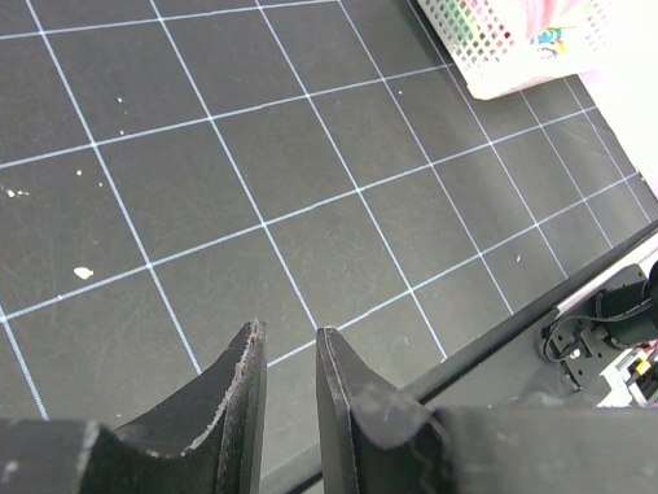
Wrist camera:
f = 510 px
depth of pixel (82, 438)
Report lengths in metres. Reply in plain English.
From the lens, pixel (82, 438) is about 0.032 metres away.
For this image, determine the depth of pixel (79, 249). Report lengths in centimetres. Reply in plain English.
From the lens, pixel (79, 249) is about 36.2 centimetres away.
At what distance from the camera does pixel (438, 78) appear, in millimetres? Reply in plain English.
The camera sees pixel (438, 78) at a depth of 612 millimetres.
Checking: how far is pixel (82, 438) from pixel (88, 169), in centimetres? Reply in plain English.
Measured point to point, pixel (82, 438) and pixel (88, 169) are 40.0 centimetres apart.
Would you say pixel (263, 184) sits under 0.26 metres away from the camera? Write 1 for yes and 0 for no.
0
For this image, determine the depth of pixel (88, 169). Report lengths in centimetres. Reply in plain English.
In camera coordinates, pixel (88, 169) has a depth of 38.7 centimetres.
